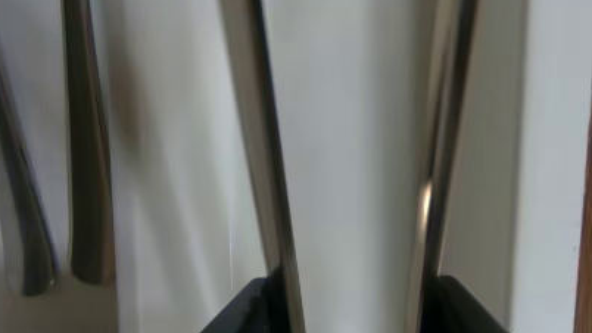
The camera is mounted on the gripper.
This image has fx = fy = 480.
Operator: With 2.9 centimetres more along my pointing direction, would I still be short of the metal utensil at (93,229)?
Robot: Yes.
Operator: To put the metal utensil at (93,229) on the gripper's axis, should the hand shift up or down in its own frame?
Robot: Shift down.
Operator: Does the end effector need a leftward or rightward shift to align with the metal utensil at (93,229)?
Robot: Left, judging by the image.
